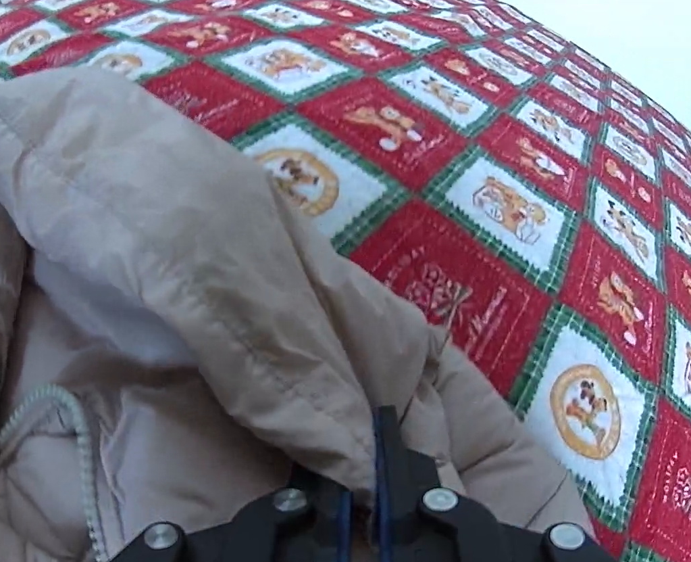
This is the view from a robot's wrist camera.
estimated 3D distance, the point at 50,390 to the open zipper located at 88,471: 0.032m
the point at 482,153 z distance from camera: 0.282m
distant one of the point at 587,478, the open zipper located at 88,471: The point at 587,478
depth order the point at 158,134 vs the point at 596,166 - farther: The point at 596,166
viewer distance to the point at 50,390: 0.108m
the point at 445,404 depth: 0.128m
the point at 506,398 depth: 0.169m
